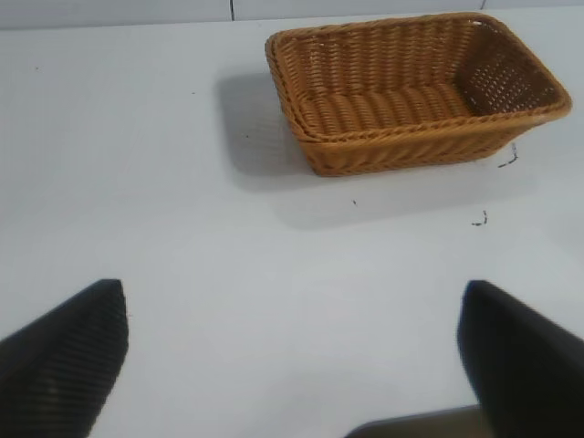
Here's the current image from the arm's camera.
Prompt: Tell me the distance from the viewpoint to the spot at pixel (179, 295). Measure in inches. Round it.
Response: 15 inches

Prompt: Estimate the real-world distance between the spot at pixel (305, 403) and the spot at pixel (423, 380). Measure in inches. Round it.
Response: 3 inches

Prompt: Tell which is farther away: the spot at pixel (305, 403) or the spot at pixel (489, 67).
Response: The spot at pixel (489, 67)

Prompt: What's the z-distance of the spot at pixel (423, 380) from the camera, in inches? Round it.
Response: 14 inches

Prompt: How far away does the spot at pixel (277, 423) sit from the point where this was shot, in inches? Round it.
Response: 13 inches

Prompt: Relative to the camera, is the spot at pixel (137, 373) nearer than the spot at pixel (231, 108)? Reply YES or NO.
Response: YES

